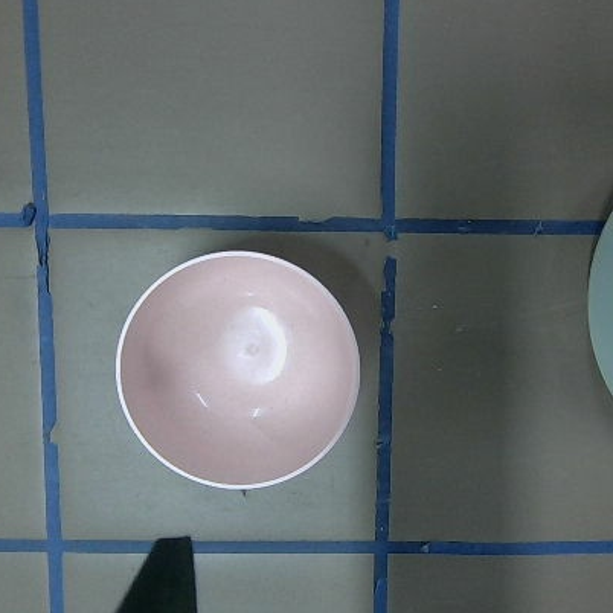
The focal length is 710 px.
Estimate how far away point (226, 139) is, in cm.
47.7
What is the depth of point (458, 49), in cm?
47.3
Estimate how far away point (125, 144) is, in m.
0.48
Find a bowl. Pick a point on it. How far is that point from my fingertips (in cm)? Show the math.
Where the fingertips would meet: at (404, 553), depth ≈ 16.0 cm
Bowl: at (240, 354), depth ≈ 49.1 cm
Forward = object depth - fingertip depth = 49.1 - 16.0 = 33.1 cm
Right of the fingertips ≈ -9.0 cm
Down from the fingertips ≈ -1.8 cm
Straight-line distance = √(forward² + right² + down²) = √(33.1² + (-9.0)² + (-1.8)²) = 34.3 cm
